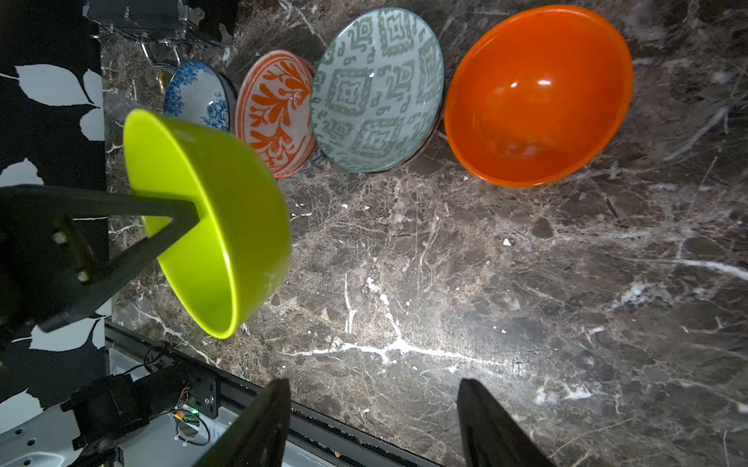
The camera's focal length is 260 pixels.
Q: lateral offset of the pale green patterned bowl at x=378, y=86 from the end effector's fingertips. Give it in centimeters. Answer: right by 0.5 centimetres
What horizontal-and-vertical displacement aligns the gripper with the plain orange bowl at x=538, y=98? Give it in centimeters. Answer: right by 13.6 centimetres, up by 8.9 centimetres
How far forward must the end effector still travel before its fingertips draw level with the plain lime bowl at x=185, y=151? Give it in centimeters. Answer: 6.8 centimetres
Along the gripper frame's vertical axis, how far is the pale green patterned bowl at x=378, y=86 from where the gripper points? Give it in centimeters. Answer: up by 9.8 centimetres
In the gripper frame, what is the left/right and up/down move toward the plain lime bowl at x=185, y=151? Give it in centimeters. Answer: left by 9.0 centimetres, up by 6.7 centimetres
